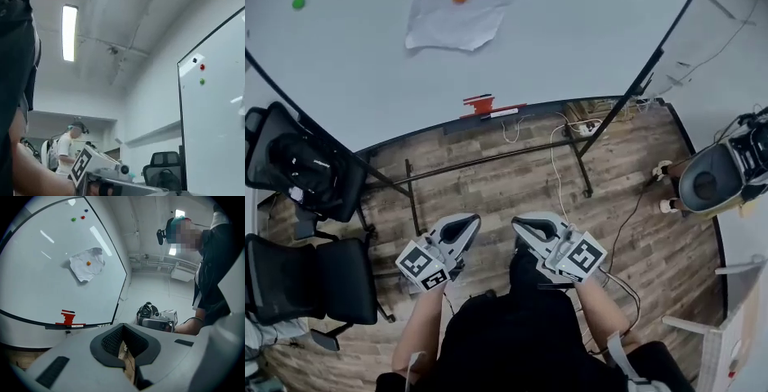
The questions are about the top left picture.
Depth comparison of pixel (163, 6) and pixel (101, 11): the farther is pixel (101, 11).
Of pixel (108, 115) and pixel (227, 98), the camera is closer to pixel (227, 98).
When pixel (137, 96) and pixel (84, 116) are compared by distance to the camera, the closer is pixel (137, 96).
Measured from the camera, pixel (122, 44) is 2.8 m away.
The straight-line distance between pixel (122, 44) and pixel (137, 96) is 1.1 m.
